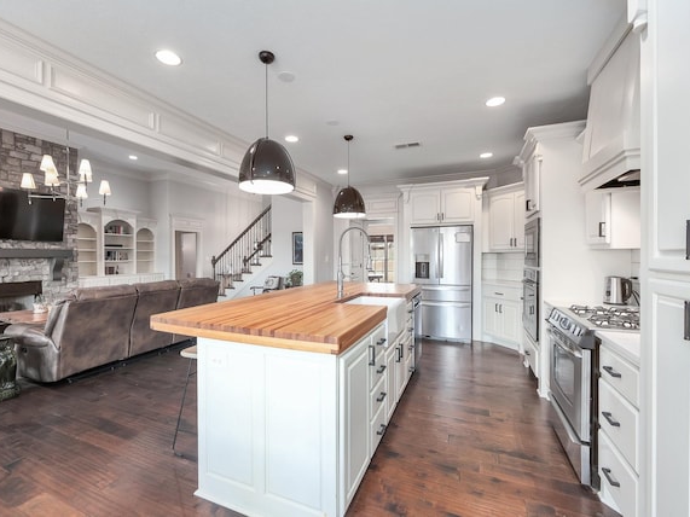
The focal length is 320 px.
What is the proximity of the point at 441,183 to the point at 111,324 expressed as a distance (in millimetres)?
4908

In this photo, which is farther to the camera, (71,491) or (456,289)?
(456,289)

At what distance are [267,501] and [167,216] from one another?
24.4 feet

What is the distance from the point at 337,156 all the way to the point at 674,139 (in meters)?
4.07

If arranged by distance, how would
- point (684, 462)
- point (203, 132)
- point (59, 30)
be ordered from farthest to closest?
point (203, 132)
point (59, 30)
point (684, 462)

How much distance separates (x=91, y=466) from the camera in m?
1.96

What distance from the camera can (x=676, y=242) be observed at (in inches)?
41.0

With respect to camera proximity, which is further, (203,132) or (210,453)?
(203,132)

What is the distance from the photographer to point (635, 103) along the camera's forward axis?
187 centimetres

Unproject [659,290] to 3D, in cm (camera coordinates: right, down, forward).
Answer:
(105, 11, 113)

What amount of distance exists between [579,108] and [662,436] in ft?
10.8

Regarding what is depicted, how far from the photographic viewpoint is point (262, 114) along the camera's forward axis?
3289mm

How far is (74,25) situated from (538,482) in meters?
4.04

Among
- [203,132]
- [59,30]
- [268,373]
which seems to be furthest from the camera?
[203,132]

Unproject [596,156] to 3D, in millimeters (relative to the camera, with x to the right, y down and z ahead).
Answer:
(1725, -703, 2296)

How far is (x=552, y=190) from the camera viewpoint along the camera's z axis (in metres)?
3.23

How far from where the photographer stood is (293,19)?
1995 mm

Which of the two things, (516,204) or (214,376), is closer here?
(214,376)

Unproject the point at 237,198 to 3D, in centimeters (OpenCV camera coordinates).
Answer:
(-326, -181, 960)

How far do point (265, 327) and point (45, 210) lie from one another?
610 cm

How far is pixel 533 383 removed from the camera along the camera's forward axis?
3513 mm

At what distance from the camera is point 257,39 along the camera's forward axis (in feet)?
7.09

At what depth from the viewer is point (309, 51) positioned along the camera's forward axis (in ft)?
7.57
